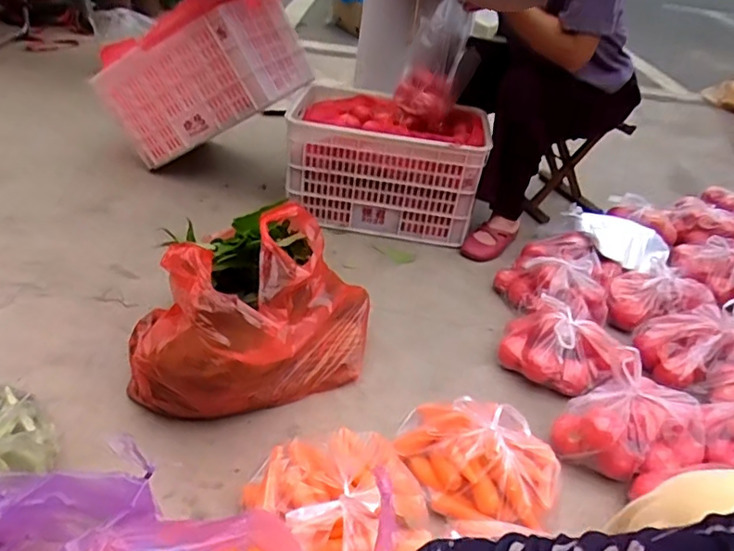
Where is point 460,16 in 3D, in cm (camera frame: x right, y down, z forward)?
(21.9, -60.9, 130.6)

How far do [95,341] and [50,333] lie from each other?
91 mm

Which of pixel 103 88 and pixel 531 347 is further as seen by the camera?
pixel 103 88

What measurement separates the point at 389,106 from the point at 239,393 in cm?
92.8

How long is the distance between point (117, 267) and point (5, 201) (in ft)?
1.434

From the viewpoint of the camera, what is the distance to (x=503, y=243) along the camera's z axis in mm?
1437

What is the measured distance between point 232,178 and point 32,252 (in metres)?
0.599

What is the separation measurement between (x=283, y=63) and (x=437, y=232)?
0.614 m

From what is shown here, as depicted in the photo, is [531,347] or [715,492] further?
[531,347]

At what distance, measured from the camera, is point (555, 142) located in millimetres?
1415

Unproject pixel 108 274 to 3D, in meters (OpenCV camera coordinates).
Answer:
(-0.588, -0.003, 1.266)

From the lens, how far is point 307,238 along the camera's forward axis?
1.060 meters

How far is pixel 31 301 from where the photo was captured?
116.4 cm

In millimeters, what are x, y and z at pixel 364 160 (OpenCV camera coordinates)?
(-6, -283, 1372)

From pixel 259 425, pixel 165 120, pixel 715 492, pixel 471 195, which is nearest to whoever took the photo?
pixel 715 492

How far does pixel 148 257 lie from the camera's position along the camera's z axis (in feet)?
4.288

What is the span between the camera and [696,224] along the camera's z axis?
1.440 meters

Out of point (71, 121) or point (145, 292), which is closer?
point (145, 292)

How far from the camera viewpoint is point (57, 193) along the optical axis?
1492mm

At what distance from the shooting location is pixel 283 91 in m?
1.474

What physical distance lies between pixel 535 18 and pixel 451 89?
29.3cm

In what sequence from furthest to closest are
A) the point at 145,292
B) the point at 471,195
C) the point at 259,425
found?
1. the point at 471,195
2. the point at 145,292
3. the point at 259,425

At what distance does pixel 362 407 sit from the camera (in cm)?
102.2
